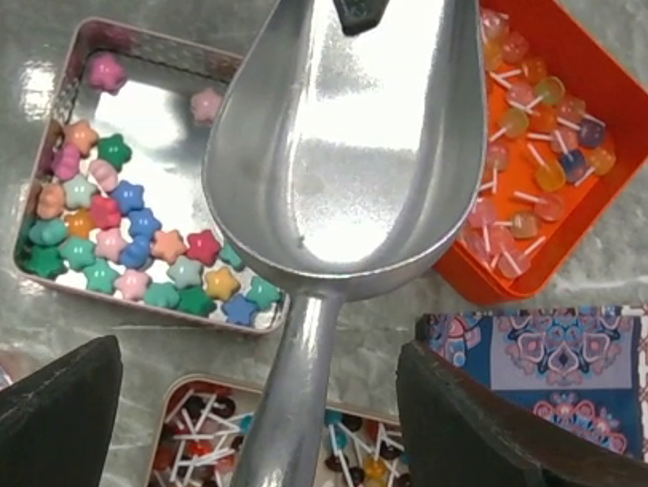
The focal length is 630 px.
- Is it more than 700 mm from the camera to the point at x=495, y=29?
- No
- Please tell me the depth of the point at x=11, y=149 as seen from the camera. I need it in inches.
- Roughly 16.5 in
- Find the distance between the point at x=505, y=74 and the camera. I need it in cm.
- Roughly 50.0 cm
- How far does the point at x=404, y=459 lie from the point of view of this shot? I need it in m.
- Roughly 0.436 m
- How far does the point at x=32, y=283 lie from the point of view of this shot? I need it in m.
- Roughly 0.407 m
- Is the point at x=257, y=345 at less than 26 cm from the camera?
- No
